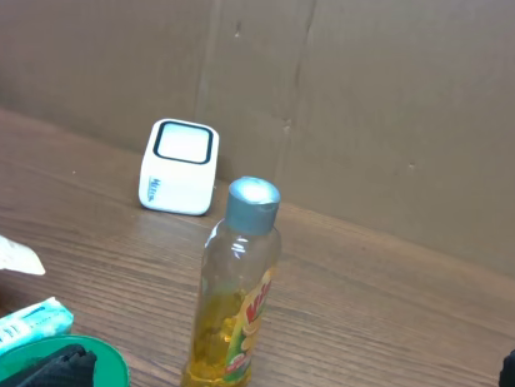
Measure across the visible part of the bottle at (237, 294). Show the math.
Physical size ≈ 4.1 cm
Endpoints: (201, 285), (265, 301)
Apparent size = √((265 − 201)² + (301 − 285)²) = 66 px
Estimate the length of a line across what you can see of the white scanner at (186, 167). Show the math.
Physical size ≈ 9.0 cm
Endpoints: (141, 161), (215, 172)
Apparent size = √((215 − 141)² + (172 − 161)²) = 75 px
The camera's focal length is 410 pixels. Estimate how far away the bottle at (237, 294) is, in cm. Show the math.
Distance = focal length × physical size / apparent size = 410 × 4.1 / 66 = 25.5 cm
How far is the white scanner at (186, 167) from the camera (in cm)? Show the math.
Distance = focal length × physical size / apparent size = 410 × 9.0 / 75 = 49.2 cm
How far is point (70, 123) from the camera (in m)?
0.70
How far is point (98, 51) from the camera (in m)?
0.64
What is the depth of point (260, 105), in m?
0.61
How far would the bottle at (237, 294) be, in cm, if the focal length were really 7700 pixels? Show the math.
Distance = focal length × physical size / apparent size = 7700 × 4.1 / 66 = 478.3 cm
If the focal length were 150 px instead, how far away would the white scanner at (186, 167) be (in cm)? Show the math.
Distance = focal length × physical size / apparent size = 150 × 9.0 / 75 = 18.0 cm
